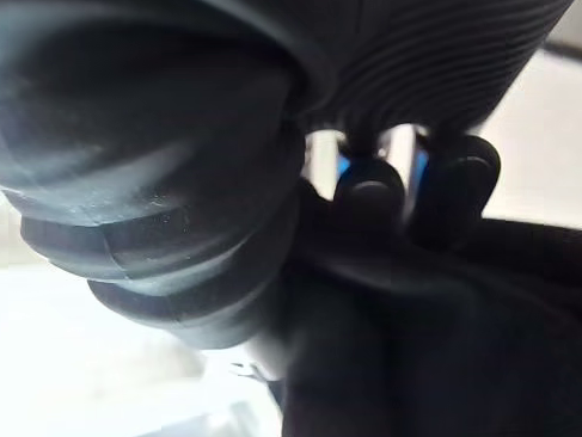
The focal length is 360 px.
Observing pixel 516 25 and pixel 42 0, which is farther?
pixel 516 25

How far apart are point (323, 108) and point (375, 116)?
16mm

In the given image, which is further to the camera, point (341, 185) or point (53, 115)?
point (341, 185)

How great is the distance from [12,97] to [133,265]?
0.029 metres

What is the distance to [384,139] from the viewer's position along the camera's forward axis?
10.0cm

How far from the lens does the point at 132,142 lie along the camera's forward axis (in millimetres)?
45

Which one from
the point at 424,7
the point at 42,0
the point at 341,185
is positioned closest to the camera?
the point at 42,0

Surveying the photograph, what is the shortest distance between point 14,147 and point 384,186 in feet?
0.240

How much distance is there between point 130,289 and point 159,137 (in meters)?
0.032

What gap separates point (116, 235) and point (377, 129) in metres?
0.068

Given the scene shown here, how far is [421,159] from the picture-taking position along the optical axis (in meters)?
0.100

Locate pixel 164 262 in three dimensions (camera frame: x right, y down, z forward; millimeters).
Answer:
(-22, 8, 64)

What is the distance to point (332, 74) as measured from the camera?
2.37 inches

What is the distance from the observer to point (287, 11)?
4.7 cm

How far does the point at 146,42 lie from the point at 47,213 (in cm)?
2.9

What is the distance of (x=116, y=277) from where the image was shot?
0.210 ft

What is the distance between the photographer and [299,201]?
0.075m

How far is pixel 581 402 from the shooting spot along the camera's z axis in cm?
6.7

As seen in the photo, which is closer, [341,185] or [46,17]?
[46,17]

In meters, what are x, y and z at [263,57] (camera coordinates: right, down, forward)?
(-0.004, -0.022, 0.052)

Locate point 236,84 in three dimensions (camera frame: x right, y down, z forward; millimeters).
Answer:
(-7, -18, 51)

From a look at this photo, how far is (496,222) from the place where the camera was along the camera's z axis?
9.7 cm

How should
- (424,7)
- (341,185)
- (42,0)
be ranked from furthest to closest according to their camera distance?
(341,185) → (424,7) → (42,0)
